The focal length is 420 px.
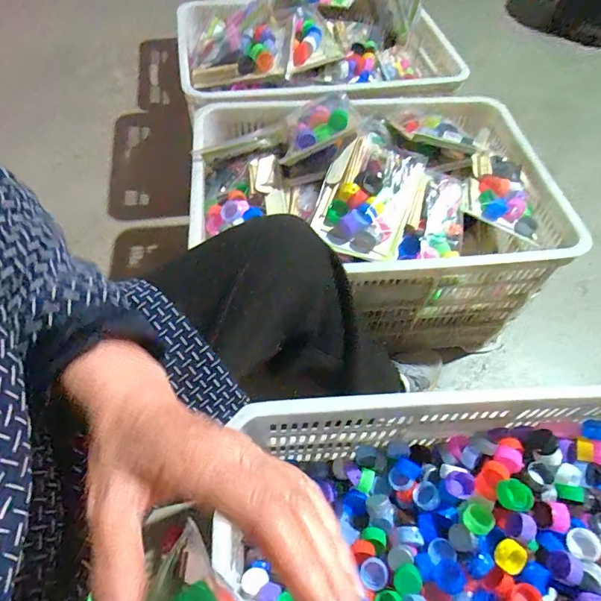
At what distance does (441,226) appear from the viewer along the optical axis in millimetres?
650

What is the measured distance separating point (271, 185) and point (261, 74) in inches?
11.64

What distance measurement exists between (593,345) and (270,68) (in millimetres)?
947

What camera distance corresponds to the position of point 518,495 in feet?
1.65

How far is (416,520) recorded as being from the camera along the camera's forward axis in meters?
0.54

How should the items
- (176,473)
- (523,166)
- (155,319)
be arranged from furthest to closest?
(523,166), (155,319), (176,473)

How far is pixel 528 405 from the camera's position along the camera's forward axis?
50.0cm

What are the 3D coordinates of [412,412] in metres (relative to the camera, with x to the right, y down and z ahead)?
(0.130, 0.130, 0.485)

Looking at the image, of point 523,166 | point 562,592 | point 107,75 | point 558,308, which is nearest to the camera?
point 562,592

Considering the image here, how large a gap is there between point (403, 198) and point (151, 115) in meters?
0.93

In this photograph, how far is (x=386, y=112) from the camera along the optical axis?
0.80 meters

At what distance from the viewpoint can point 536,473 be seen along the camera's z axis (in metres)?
0.53

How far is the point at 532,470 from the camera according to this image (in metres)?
0.54

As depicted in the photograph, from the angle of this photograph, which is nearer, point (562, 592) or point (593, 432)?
point (562, 592)

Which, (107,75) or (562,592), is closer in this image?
(562,592)

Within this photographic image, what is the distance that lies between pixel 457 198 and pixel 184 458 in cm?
62.1

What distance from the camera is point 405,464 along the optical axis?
1.857 feet

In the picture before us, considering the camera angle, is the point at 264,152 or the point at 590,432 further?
the point at 264,152

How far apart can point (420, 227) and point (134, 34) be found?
1.33m

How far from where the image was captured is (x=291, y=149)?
2.205ft

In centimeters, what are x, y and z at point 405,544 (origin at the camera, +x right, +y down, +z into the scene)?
(13.0, 30.3, 52.2)

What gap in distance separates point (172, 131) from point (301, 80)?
1.632ft

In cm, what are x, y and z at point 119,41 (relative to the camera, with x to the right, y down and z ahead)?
(-62.2, -89.1, 144.5)
